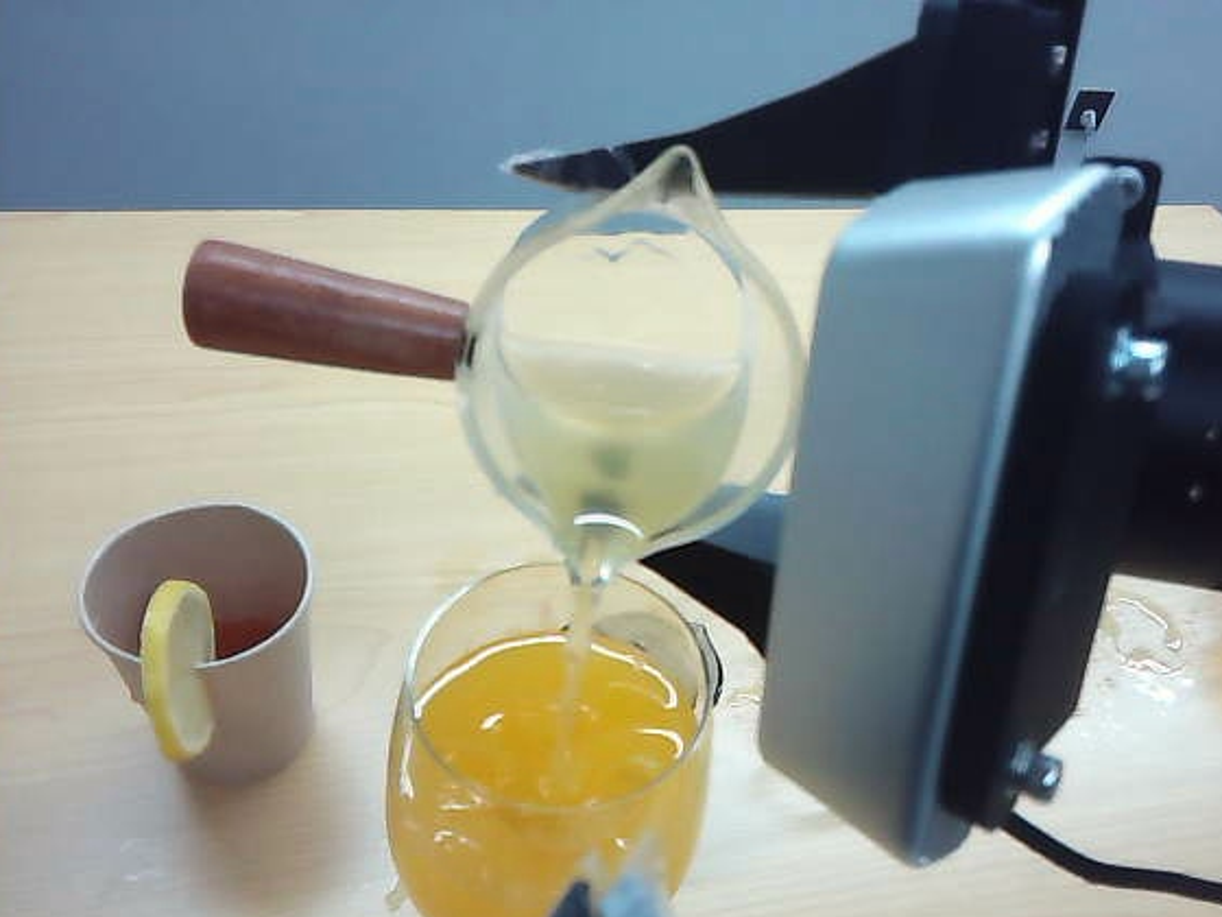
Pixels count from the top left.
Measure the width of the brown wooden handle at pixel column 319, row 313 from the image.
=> Just about 16mm.
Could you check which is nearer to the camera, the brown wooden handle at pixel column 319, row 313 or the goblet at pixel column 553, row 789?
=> The closer one is the brown wooden handle.
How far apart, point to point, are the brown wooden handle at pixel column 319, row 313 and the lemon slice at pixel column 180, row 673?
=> 186mm
